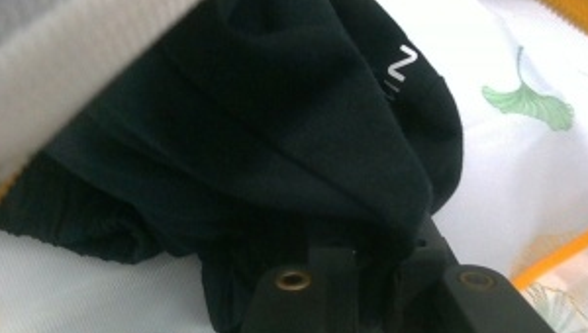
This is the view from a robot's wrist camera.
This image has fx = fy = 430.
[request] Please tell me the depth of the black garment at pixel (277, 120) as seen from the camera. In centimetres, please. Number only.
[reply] 8.8
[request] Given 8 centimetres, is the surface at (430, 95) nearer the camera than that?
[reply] No.
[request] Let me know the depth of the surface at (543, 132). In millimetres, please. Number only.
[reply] 212
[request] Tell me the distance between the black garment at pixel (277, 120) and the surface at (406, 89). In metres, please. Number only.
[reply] 0.073
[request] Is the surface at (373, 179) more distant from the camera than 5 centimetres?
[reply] Yes.
